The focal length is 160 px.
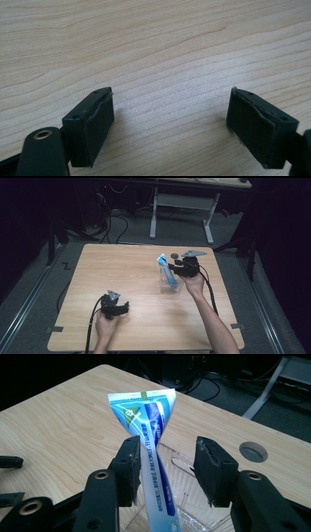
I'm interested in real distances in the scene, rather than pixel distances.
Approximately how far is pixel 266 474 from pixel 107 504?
0.975 ft

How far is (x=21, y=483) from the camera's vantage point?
0.28 m

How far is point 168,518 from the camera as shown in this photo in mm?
100

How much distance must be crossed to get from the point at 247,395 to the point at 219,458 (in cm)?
172.7

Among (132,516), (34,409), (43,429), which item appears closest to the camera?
(132,516)

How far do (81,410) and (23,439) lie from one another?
0.452ft

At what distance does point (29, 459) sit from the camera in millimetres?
310

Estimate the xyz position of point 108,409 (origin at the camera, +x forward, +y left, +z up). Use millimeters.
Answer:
(399, 116, 85)

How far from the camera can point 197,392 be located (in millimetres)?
1568

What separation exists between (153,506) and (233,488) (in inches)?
2.00

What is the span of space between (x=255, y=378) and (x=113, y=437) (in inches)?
71.53

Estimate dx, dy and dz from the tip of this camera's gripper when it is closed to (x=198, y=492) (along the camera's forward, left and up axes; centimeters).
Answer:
(6.9, -4.0, -4.9)

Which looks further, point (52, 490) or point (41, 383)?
point (41, 383)

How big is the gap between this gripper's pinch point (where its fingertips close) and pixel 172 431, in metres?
0.23

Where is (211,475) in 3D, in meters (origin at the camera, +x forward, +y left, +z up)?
(0.081, -0.029, -0.016)

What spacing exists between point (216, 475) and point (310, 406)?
6.219 ft

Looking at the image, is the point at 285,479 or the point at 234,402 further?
the point at 234,402

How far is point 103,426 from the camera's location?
36.0 cm

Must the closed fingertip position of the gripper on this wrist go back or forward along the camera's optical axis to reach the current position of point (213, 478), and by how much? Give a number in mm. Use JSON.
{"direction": "back", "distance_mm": 34}

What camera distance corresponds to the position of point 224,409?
1.39m

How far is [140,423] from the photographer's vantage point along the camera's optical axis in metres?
0.13

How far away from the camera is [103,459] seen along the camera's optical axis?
0.30m

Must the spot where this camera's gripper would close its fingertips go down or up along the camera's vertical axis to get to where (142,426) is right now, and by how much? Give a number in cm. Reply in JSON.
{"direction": "up", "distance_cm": 2.0}

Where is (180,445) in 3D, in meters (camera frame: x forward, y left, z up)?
(0.316, -0.049, -0.002)

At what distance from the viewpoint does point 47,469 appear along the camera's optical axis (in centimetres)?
29.4

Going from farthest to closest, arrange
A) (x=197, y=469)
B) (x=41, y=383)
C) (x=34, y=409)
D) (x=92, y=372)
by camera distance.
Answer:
(x=41, y=383)
(x=92, y=372)
(x=34, y=409)
(x=197, y=469)

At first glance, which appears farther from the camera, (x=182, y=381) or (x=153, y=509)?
(x=182, y=381)
